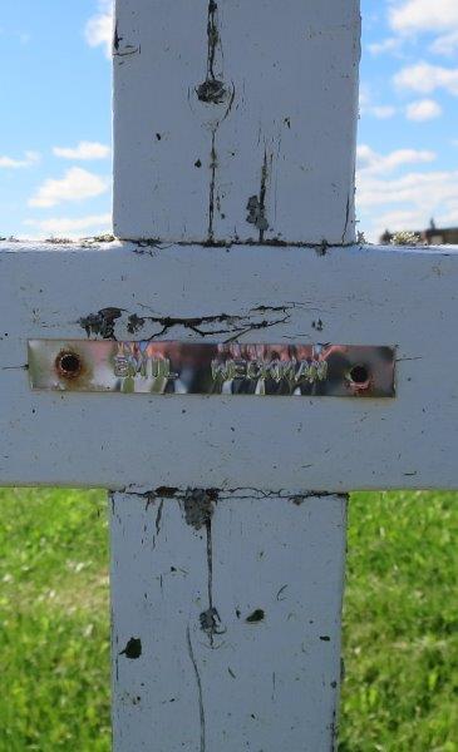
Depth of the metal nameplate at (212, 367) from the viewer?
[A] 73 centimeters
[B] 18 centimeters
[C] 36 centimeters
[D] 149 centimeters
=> [C]
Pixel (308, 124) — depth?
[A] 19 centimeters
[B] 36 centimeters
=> [B]
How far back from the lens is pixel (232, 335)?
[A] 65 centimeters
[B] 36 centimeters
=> [B]
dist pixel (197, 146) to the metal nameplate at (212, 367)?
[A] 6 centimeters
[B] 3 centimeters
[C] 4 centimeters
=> [A]
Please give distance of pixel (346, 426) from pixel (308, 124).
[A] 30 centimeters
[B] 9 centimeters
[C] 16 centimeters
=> [B]
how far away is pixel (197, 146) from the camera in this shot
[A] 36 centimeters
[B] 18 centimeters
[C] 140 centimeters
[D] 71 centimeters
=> [A]
